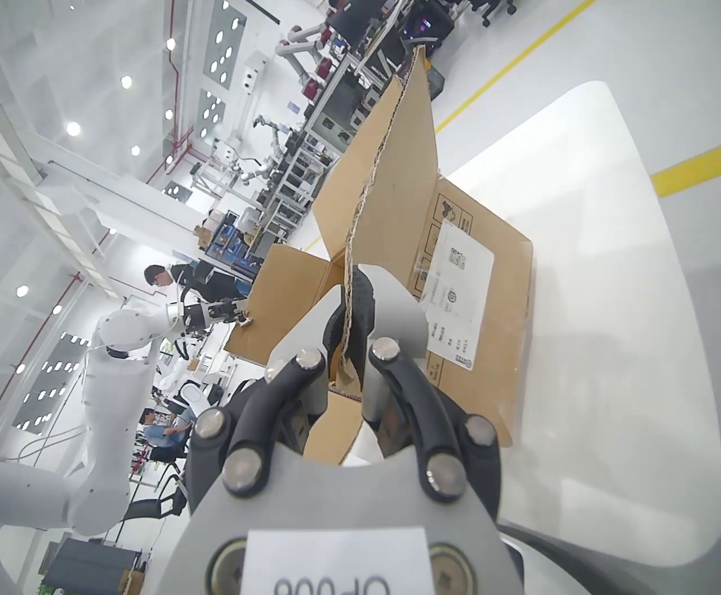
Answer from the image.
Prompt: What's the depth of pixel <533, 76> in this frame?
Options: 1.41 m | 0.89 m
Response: 1.41 m

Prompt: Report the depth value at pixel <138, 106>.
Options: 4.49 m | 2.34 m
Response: 4.49 m

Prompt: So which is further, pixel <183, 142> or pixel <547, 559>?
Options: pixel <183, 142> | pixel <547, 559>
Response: pixel <183, 142>

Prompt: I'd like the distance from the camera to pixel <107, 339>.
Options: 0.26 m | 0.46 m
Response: 0.46 m

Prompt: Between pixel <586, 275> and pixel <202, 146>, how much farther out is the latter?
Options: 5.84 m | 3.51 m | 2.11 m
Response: 5.84 m

